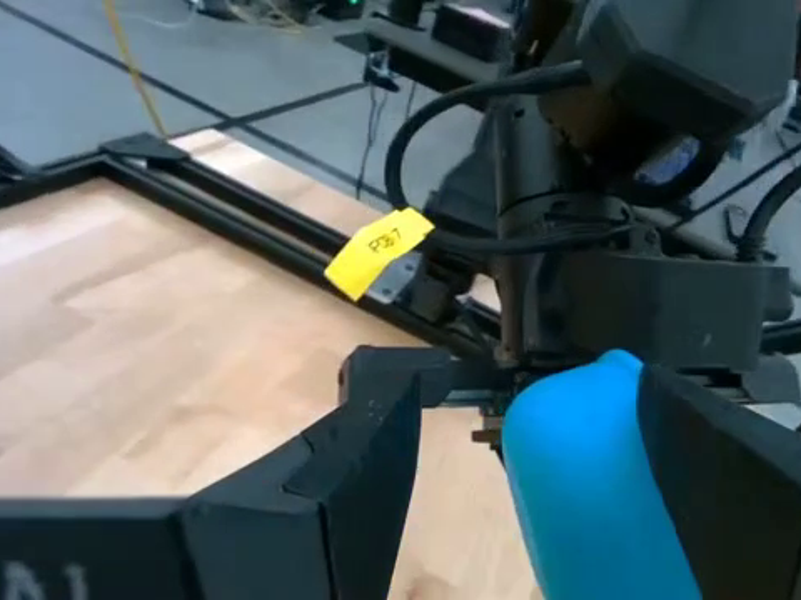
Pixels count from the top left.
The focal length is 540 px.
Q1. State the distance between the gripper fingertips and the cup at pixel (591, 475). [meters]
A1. 0.020 m

